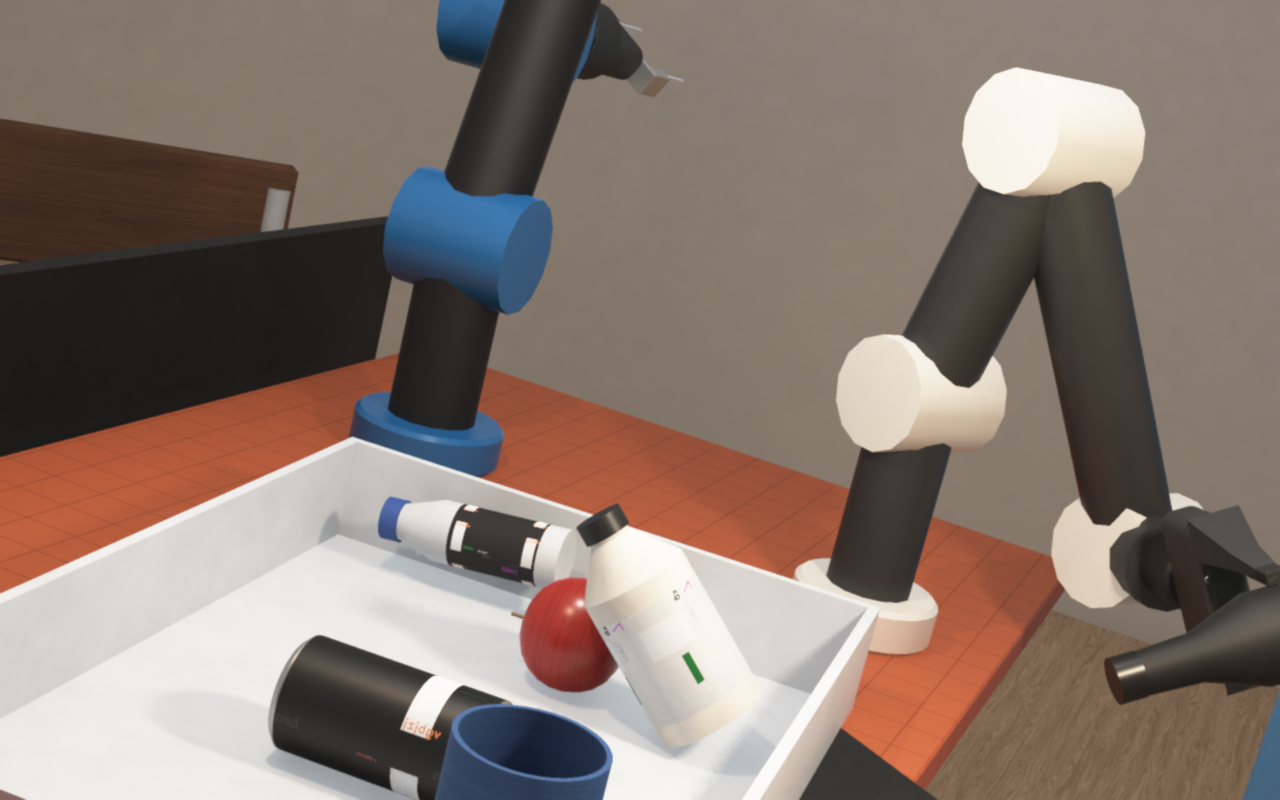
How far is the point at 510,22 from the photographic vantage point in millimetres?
1609

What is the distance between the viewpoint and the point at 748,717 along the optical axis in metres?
1.279

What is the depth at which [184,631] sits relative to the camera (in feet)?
3.943

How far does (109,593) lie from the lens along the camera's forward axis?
1.116 metres

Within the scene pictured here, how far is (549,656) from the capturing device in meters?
1.215

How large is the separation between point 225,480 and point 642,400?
3.086m

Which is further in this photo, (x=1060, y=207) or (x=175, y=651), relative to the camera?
(x=1060, y=207)

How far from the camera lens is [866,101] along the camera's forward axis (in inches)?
168.02

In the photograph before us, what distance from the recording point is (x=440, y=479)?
55.01 inches

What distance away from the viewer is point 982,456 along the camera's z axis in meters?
4.295

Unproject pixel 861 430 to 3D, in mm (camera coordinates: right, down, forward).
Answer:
(163, 23, 1444)

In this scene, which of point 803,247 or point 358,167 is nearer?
point 803,247

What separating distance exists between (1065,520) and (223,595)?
0.633 meters

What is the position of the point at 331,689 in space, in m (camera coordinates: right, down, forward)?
(-0.165, 0.154, 1.044)

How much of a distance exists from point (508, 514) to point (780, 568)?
333 millimetres

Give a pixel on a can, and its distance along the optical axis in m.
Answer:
[368,715], 1.036 m

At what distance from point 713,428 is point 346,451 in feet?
10.288

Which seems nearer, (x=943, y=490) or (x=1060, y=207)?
(x=1060, y=207)
